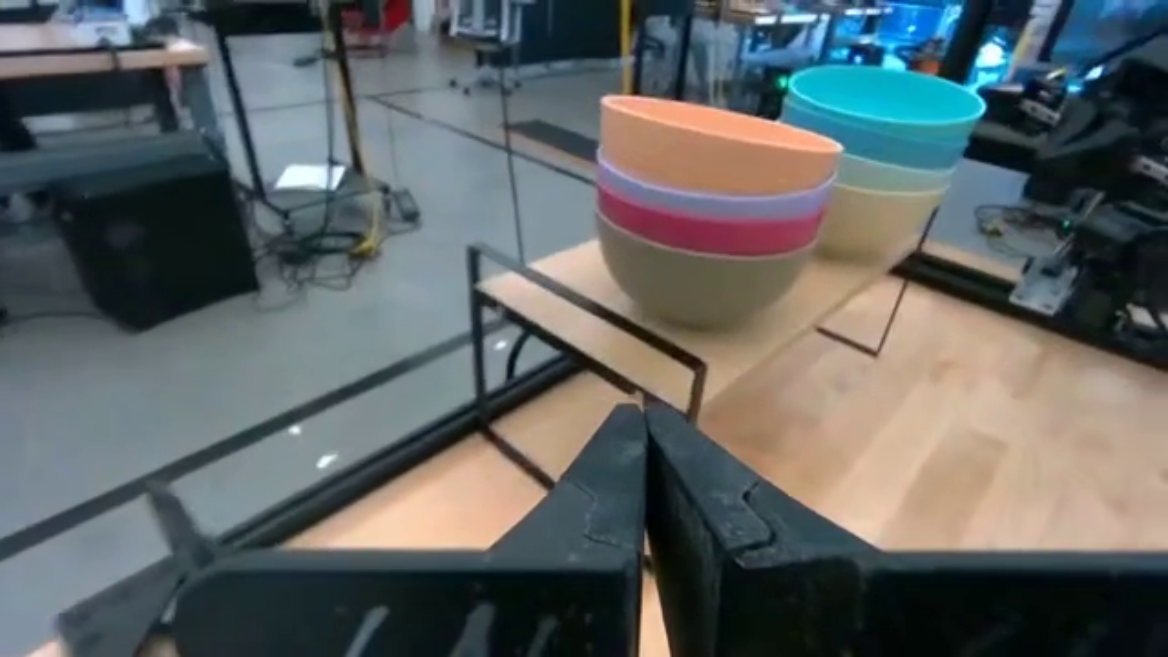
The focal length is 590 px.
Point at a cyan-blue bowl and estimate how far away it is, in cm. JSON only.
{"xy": [882, 146], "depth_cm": 45.2}
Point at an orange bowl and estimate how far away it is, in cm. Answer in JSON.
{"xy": [687, 146], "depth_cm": 31.0}
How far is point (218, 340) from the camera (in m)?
2.02
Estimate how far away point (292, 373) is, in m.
1.89
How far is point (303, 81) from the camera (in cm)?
441.1
